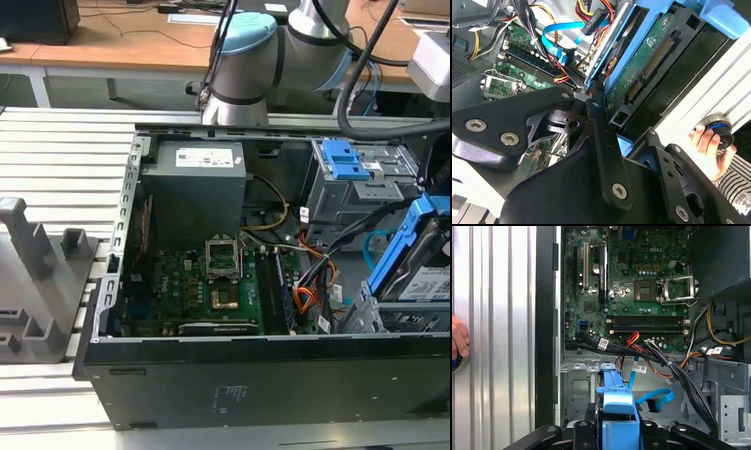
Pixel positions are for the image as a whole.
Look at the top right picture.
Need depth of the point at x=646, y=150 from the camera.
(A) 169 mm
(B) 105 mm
B
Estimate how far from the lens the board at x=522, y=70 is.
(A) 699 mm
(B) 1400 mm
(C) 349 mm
C
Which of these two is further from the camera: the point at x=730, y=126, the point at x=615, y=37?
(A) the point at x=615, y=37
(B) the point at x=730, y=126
B
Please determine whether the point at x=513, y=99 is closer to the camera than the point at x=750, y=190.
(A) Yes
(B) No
A
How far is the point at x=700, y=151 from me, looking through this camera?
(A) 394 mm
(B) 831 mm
A
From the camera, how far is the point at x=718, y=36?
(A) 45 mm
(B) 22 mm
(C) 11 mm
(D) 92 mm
D
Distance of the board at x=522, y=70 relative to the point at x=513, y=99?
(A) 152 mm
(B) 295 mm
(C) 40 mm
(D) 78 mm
B
